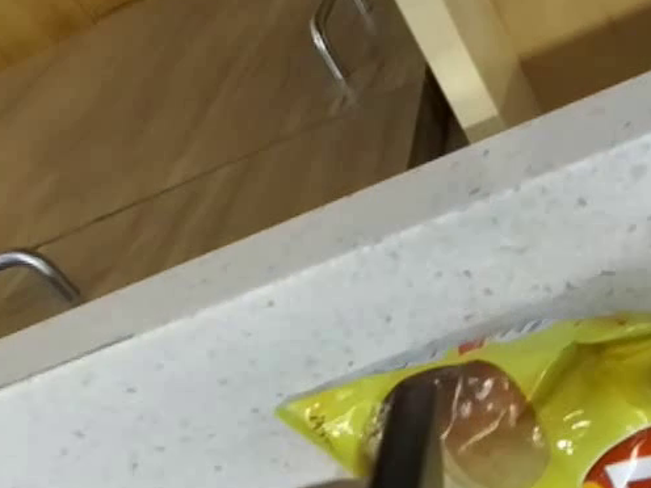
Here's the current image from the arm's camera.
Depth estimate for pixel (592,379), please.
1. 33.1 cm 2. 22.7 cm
2.
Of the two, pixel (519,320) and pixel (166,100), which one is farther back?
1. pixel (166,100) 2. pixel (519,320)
1.
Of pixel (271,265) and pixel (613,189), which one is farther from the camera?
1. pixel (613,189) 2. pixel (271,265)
2.
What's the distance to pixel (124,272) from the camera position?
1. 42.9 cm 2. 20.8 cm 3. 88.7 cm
1.
